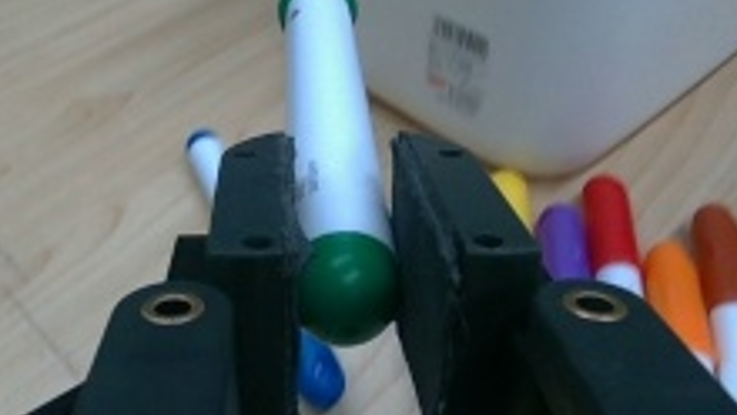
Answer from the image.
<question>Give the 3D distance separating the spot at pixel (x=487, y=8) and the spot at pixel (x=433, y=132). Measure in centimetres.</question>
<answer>7.1 cm.</answer>
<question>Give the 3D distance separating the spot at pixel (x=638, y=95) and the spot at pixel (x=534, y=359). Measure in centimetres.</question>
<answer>22.1 cm.</answer>
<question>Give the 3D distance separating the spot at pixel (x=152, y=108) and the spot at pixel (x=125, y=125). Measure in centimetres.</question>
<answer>1.6 cm.</answer>
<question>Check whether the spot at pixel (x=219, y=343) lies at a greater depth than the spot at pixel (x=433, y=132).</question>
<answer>No.</answer>
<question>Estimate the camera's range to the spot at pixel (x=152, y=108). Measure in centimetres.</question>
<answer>32.9 cm.</answer>
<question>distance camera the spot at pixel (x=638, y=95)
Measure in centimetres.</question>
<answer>27.7 cm.</answer>
